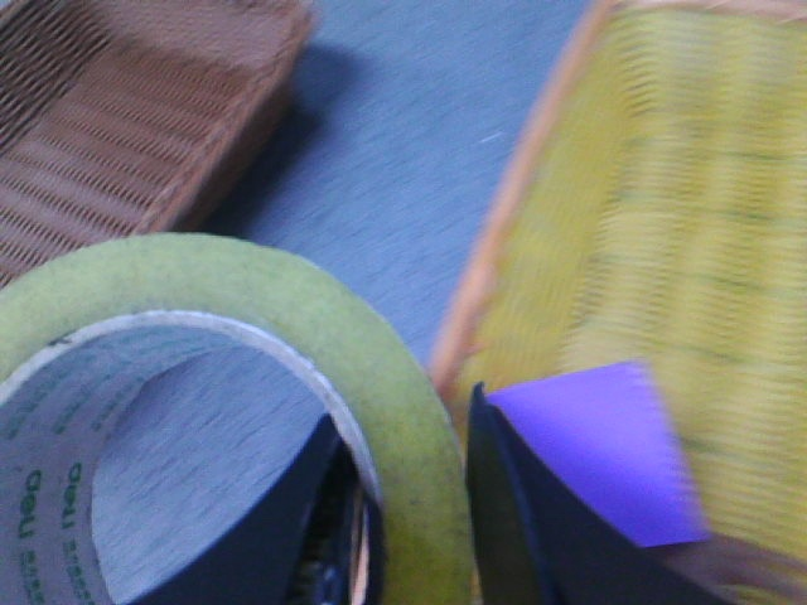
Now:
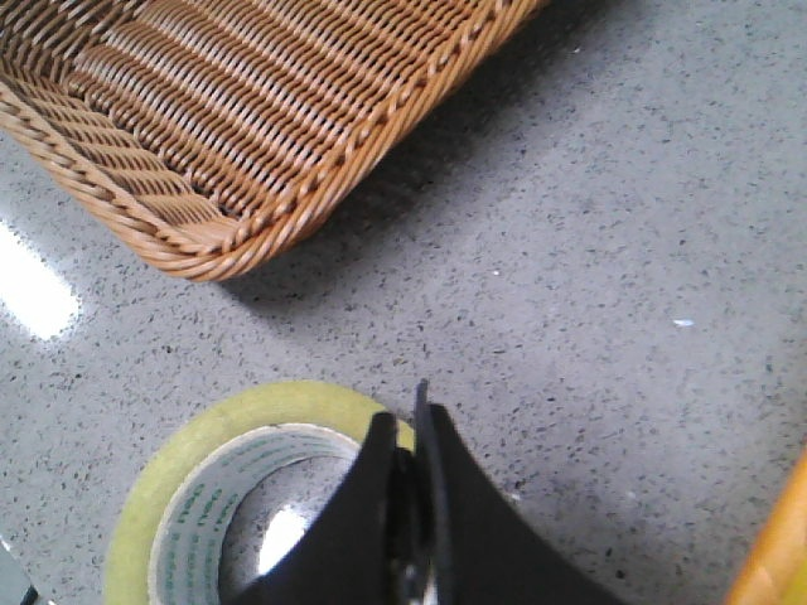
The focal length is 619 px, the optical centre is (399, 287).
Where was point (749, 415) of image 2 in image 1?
hidden
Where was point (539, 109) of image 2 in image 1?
[266, 233]
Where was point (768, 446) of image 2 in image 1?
hidden
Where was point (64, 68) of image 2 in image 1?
out of view
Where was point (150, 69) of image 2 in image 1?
out of view
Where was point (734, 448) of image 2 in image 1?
hidden
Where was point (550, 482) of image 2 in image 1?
hidden
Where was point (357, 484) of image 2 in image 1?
on the gripper
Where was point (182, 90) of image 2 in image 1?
out of view
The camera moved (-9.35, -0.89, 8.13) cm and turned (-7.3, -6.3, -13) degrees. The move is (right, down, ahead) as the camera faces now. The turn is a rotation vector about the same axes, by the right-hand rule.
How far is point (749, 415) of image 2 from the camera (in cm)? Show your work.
Match in image 1: hidden, so can't triangulate
Depth: about 23.4 cm
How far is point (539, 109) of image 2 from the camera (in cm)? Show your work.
Match in image 1: (266, 233)
Lens distortion: small
With the camera's turn undone = (266, 233) rotated by (7.3, 6.3, 13) degrees = (358, 133)
Disparity in x = 358 - 539 = -181 px
Pixels from centre = 358 - 399 = -41 px
Depth = (focal length * move right - pixels from centre * move ahead) / disparity = (619 * (-9.35) - (-41) * 8.13) / (-181) = (-5787.65 - (-333.33)) / (-181) = -5454.32 / (-181) = 30.1 cm
